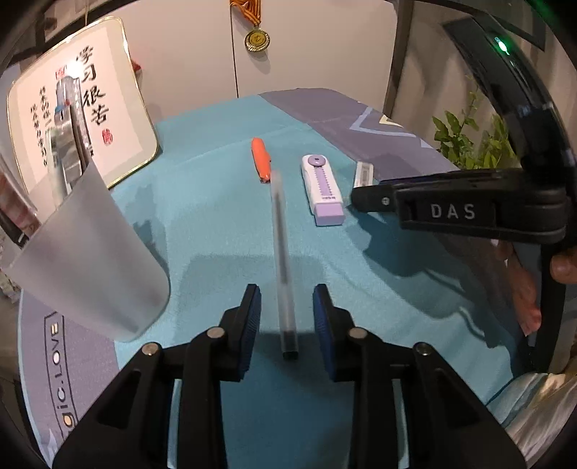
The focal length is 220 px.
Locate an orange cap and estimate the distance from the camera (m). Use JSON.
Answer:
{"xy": [260, 164], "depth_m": 0.193}

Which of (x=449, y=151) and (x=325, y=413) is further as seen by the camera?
(x=449, y=151)

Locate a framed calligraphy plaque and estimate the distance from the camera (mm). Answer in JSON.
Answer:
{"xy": [123, 114], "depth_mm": 174}

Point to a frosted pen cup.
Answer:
(90, 260)

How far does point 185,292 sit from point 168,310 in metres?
0.017

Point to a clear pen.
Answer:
(283, 267)

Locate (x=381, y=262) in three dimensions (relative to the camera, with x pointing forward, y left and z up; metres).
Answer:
(0.141, -0.062, -0.019)

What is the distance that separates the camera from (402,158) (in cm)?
22.4

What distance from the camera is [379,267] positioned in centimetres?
13.8

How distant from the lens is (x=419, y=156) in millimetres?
230

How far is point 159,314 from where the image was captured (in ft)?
0.377

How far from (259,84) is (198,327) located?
23.27 inches

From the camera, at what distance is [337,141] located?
0.237 m

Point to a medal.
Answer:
(257, 39)

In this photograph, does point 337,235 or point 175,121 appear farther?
point 175,121

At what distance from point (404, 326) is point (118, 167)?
1.016ft

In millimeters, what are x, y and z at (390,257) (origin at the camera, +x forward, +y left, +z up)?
(143, -70, -15)

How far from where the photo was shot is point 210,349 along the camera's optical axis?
0.067 metres

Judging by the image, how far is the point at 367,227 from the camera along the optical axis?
0.160 metres

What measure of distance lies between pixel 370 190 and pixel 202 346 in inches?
5.30

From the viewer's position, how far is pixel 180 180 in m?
0.194

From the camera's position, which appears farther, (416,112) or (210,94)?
(416,112)
